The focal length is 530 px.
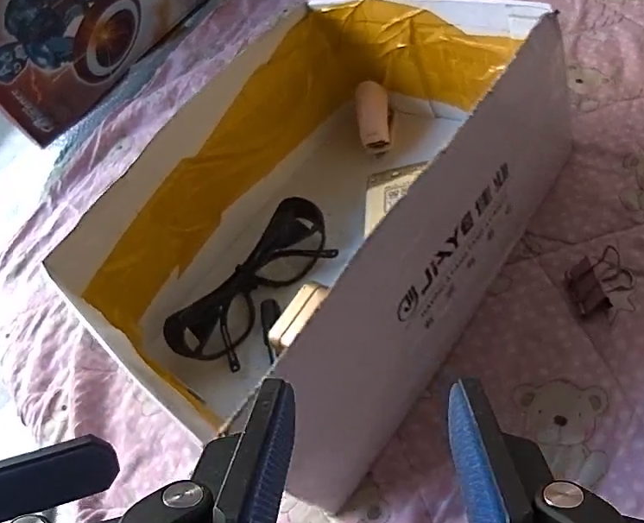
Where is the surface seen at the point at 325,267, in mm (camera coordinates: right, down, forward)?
(3, 5, 387)

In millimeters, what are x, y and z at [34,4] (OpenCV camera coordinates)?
(-481, -414, 706)

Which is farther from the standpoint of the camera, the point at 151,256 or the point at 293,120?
the point at 293,120

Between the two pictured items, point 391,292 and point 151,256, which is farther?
point 151,256

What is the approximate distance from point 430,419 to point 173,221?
0.244 metres

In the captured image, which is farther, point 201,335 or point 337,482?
point 201,335

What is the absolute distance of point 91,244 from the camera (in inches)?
14.09

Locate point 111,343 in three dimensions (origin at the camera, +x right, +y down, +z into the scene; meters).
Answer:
(-0.106, 0.041, 0.252)

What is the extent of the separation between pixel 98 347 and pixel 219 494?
1.295ft

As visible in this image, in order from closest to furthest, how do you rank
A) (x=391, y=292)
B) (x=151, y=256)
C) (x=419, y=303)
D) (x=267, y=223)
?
(x=391, y=292) < (x=419, y=303) < (x=151, y=256) < (x=267, y=223)

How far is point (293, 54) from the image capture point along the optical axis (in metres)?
0.428

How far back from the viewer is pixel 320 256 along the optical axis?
15.23 inches

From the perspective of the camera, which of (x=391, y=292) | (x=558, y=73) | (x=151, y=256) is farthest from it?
(x=151, y=256)

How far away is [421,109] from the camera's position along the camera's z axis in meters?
0.443

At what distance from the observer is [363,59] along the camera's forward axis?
43.4 cm

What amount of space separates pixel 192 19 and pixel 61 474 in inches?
34.01

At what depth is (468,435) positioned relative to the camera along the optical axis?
0.101 metres

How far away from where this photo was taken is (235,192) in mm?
436

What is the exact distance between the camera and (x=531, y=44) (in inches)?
10.31

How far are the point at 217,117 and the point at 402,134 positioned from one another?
15.7 cm

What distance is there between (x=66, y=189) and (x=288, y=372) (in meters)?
0.592

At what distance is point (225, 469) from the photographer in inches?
3.55

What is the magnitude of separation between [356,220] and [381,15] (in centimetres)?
16.2
